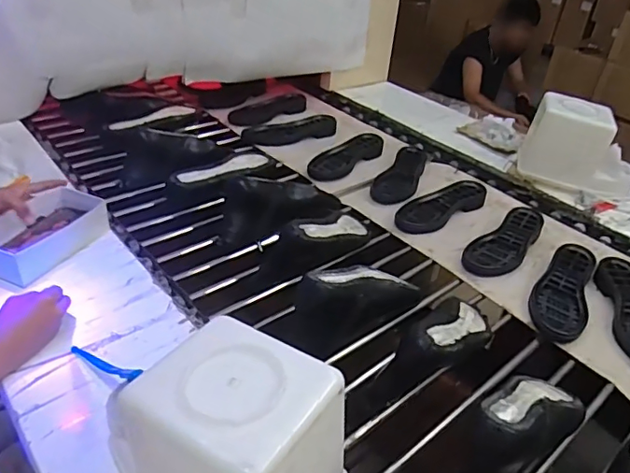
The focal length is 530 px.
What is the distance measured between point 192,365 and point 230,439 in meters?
0.081

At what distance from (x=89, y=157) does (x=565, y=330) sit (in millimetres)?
1038

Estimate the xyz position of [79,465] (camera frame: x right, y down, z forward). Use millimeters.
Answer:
(-245, 239, 559)

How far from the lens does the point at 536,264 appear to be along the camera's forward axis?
987mm

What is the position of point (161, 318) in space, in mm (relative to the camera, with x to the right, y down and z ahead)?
(-216, 116, 755)

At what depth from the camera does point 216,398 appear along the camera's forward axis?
16.67 inches

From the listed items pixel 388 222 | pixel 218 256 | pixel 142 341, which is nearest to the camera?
pixel 142 341

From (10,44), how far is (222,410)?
3.135 feet

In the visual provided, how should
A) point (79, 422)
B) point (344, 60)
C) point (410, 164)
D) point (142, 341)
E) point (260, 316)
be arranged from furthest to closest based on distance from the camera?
point (344, 60) > point (410, 164) > point (260, 316) > point (142, 341) > point (79, 422)

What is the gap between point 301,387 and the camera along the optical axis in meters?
0.438

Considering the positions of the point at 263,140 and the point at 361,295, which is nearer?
the point at 361,295

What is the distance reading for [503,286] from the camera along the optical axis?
3.041 feet

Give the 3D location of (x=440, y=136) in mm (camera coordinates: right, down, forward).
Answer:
(346, -274, 1445)

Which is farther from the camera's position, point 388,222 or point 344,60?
point 344,60

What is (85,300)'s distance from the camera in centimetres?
78.0

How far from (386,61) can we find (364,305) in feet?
4.061

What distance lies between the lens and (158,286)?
810 millimetres

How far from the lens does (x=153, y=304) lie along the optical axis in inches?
30.63

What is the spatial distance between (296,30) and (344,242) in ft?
2.706

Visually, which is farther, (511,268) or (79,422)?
(511,268)

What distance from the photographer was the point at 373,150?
1.332m

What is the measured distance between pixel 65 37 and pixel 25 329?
0.723m

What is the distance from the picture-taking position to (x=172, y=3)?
48.71 inches
